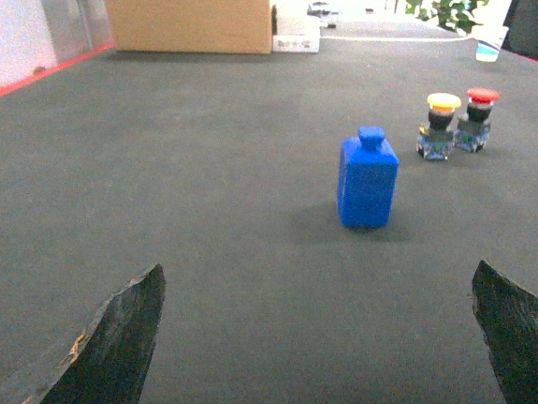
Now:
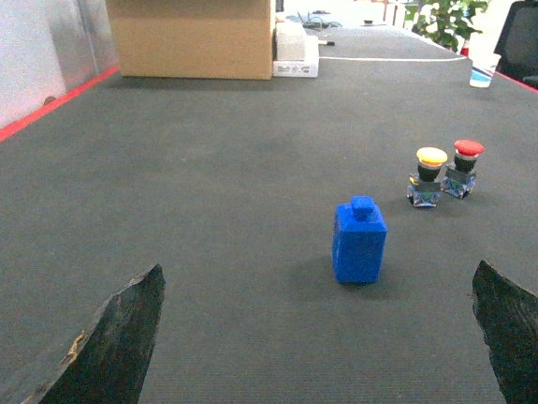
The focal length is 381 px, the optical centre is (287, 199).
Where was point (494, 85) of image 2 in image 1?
[501, 60]
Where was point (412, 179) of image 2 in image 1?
[422, 129]
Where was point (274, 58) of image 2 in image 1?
[274, 33]
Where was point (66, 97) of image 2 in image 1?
[57, 68]
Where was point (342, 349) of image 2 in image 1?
[350, 288]
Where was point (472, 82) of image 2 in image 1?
[478, 57]
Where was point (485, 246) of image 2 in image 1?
[501, 193]
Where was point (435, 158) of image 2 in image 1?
[448, 103]
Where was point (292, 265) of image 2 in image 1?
[293, 210]
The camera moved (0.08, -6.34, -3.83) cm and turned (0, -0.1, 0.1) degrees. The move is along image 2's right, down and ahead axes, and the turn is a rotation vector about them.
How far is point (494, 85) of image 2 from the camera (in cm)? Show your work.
Same point in image 1: (501, 60)
Lens distortion: small
With the camera's turn undone = (501, 60) rotated by (0, 0.1, -0.1) degrees = (502, 59)
Disparity in y = 59 - 85 = -26 px
Pixels from centre = 59 - 199 = -140 px
Depth = (focal length · move down - pixels from centre · move ahead) / disparity = (381 · (-6.34) - (-140) · (-3.83)) / (-26) = (-2415.54 - 536.2) / (-26) = -2951.74 / (-26) = 113.5 cm
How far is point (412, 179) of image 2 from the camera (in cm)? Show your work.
Same point in image 1: (422, 129)
Lens distortion: small
With the camera's turn undone = (422, 129) rotated by (0, 0.1, -0.1) degrees = (423, 129)
Disparity in y = 129 - 179 = -50 px
Pixels from centre = 129 - 199 = -70 px
Depth = (focal length · move down - pixels from centre · move ahead) / disparity = (381 · (-6.34) - (-70) · (-3.83)) / (-50) = (-2415.54 - 268.1) / (-50) = -2683.64 / (-50) = 53.7 cm
